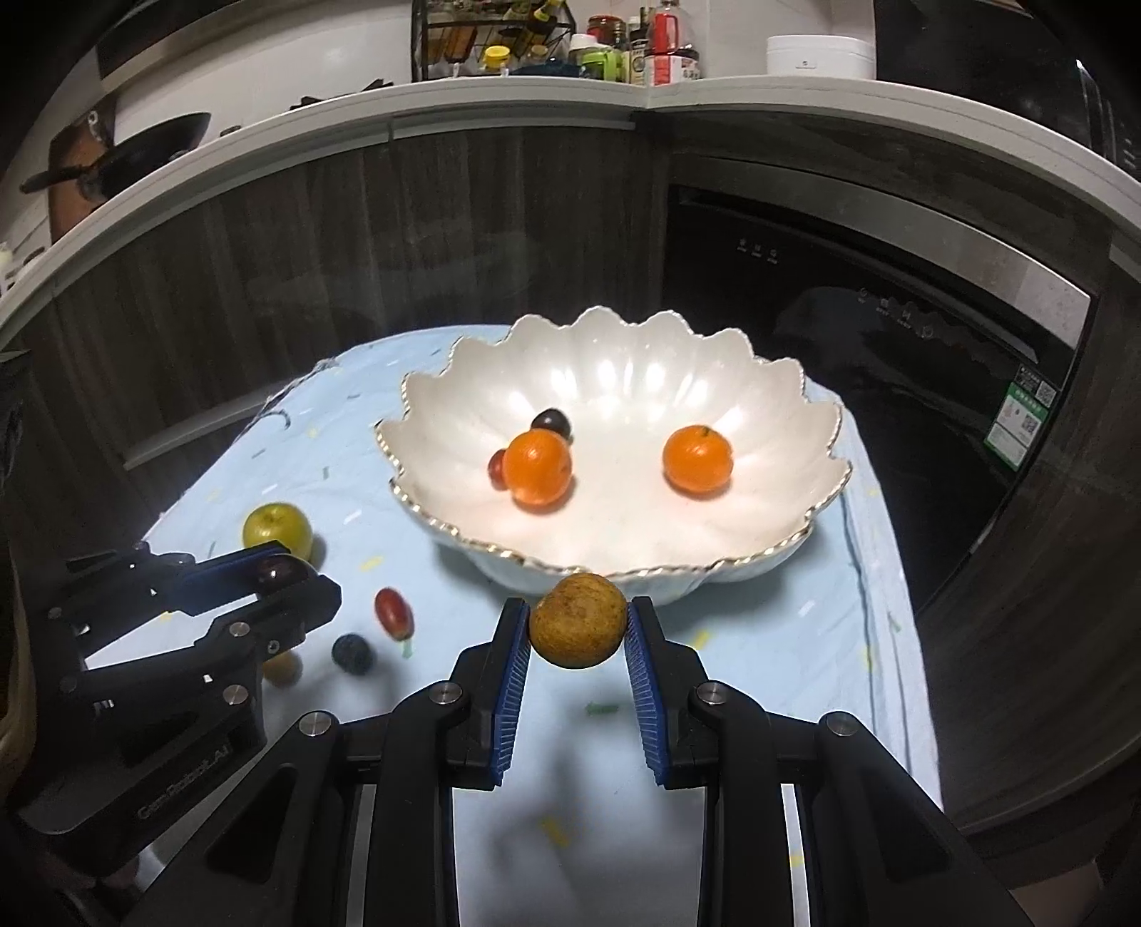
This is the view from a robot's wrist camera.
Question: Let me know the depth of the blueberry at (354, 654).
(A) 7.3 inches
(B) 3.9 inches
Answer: (A)

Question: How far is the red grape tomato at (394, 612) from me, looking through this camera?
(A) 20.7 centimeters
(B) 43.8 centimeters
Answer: (A)

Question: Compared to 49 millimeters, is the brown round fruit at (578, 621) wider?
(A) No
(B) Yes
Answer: (A)

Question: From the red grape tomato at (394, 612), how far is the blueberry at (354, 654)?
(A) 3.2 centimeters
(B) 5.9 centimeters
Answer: (A)

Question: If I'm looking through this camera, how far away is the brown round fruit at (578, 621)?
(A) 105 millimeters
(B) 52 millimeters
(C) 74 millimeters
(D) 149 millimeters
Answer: (A)

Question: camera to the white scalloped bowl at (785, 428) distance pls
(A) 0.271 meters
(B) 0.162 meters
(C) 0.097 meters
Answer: (A)

